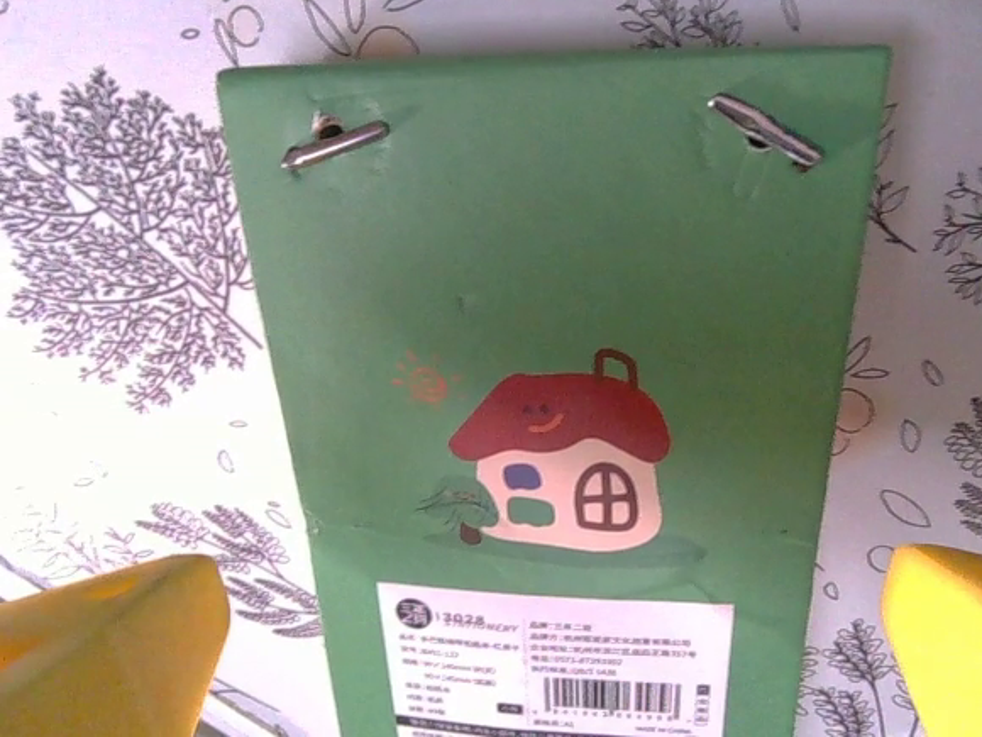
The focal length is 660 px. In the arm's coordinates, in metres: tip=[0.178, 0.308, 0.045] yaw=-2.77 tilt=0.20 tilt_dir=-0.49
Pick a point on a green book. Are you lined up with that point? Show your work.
Green book: pixel (559, 278)
Going straight down, the gripper lands at: (566, 514)
Offset right in the picture: about 0.000 m
Offset up in the picture: about 0.041 m
Picture right, in the arm's axes = (cos(yaw), sin(yaw)) = (cos(-2.77), sin(-2.77)) = (-0.932, -0.363)
Picture up, in the arm's axes = (-sin(yaw), cos(yaw)) = (0.363, -0.932)
Move = offset right * picture right + offset up * picture up = 0.000 * (-0.932, -0.363) + 0.041 * (0.363, -0.932) = (0.015, -0.038) m
New position = tip + move = (0.178, 0.308) + (0.015, -0.038) = (0.193, 0.270) m
Length of the move = sqrt(0.015^2 + (-0.038)^2) = 0.041 m
Lined up (within 0.02 m)? 0.041 >= 0.02, so no
